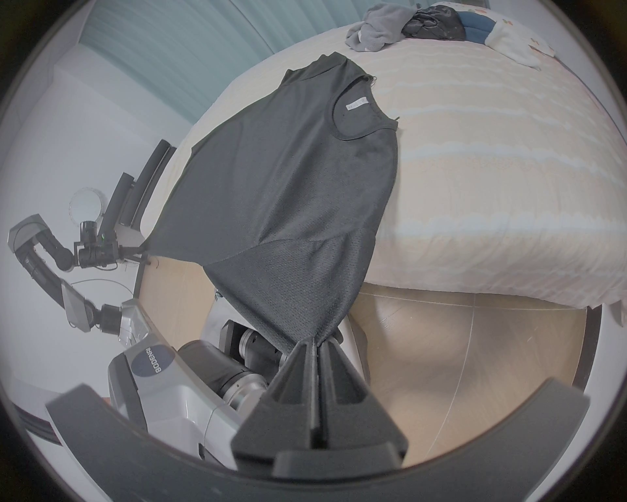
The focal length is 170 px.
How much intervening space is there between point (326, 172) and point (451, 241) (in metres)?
0.141

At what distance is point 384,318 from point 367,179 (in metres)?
0.448

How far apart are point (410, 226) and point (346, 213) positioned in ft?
0.191

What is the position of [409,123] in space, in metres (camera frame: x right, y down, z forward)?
(0.110, -0.145, 0.147)

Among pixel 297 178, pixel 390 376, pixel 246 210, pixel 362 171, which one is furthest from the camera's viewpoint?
pixel 390 376

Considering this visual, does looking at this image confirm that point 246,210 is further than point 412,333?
No

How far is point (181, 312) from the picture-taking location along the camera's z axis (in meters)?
0.990

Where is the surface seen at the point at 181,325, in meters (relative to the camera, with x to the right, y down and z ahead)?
(-0.928, 0.526, 0.954)

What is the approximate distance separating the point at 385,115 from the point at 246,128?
29.8 centimetres

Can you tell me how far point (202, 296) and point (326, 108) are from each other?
1103 mm

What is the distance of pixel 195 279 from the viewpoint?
997 millimetres

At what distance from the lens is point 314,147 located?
0.617ft

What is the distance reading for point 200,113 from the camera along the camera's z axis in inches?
65.24

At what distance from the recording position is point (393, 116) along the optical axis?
0.523 ft

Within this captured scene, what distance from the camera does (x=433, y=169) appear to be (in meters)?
0.124

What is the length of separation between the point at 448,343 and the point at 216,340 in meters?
0.673

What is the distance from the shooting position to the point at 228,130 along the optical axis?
14.27 inches

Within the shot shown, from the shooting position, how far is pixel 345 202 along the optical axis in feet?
0.506

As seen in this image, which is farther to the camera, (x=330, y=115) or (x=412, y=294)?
(x=412, y=294)

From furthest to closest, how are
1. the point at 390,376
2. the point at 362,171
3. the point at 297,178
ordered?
1. the point at 390,376
2. the point at 297,178
3. the point at 362,171

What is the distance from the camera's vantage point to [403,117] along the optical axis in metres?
0.153

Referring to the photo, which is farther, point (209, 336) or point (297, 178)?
point (209, 336)

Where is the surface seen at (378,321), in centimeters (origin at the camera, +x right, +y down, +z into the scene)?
(20.0, 21.3, 47.0)
